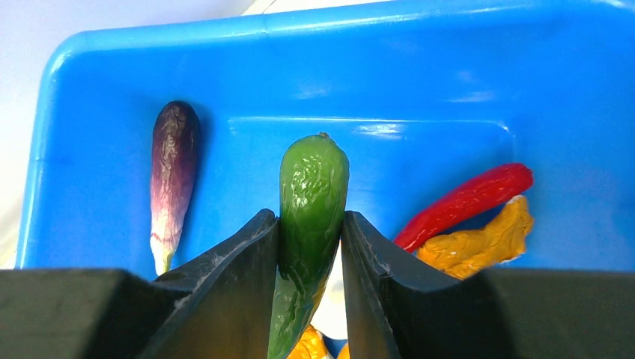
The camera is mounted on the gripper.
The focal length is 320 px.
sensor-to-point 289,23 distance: 0.190 metres.
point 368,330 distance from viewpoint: 0.084 metres.
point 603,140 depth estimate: 0.159 metres.
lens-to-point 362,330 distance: 0.095 metres.
